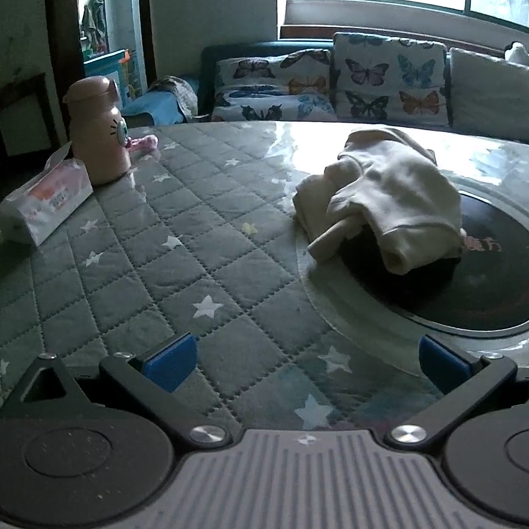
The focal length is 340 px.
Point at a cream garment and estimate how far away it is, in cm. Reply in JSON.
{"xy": [381, 195], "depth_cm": 29.2}
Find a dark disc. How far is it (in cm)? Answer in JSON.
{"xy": [483, 269], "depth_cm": 30.4}
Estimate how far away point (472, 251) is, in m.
0.324
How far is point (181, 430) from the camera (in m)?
0.060
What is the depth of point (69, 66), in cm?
182.0
